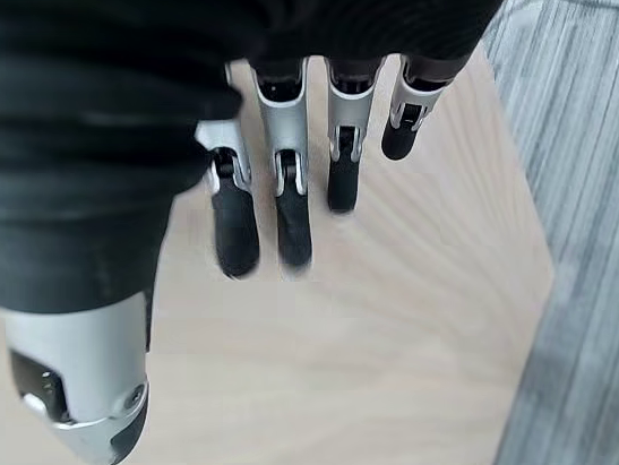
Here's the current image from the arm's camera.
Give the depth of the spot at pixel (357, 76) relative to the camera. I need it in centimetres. 14.0 centimetres or so.
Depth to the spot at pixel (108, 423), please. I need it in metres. Approximately 0.058 metres.
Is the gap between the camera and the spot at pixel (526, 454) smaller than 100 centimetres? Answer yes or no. yes
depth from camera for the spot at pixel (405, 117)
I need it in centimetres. 16.2 centimetres from the camera.
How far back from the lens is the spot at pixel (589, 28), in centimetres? About 79.3 centimetres.
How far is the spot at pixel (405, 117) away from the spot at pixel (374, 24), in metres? ~0.090 metres
